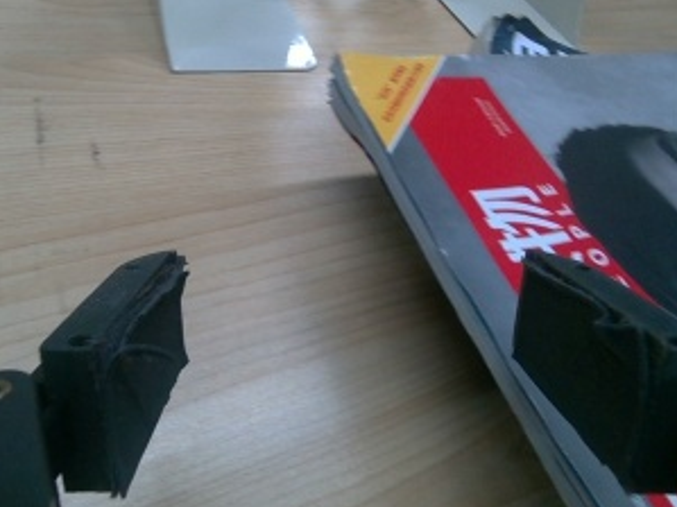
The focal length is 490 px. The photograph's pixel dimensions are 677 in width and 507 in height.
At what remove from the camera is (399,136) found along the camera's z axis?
0.569ft

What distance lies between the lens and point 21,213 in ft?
0.57

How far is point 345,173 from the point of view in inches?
9.35

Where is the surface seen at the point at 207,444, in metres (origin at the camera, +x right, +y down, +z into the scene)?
(-0.041, 0.060, 0.150)

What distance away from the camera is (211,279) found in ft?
0.60

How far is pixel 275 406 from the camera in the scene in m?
0.16

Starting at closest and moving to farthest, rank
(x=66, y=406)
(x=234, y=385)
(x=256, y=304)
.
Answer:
1. (x=66, y=406)
2. (x=234, y=385)
3. (x=256, y=304)

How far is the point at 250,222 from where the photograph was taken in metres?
0.20

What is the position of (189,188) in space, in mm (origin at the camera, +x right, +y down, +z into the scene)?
(-64, -28, 205)

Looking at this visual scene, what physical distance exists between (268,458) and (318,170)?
13.2 cm

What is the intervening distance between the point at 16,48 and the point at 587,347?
26.6 centimetres

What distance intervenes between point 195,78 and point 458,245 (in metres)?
0.17

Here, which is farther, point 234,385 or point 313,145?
point 313,145

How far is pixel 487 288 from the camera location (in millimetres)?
146

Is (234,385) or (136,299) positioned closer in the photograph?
(136,299)

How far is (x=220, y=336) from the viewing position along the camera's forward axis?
0.17 metres

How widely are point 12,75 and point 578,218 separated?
24.5 cm
